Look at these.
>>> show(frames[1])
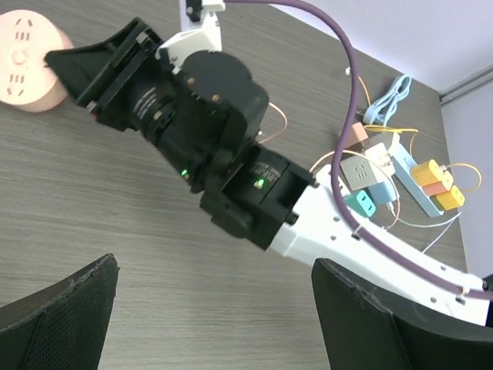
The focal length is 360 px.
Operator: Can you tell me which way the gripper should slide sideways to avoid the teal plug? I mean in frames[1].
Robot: left
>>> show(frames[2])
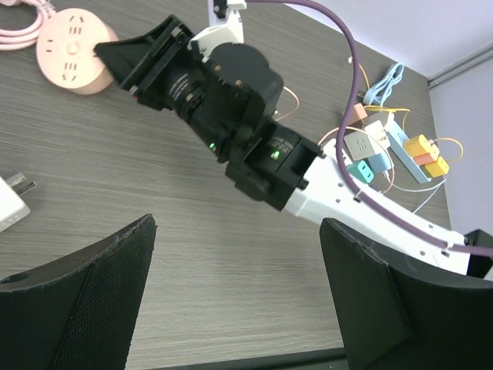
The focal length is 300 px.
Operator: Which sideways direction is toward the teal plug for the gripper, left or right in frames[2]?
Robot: right
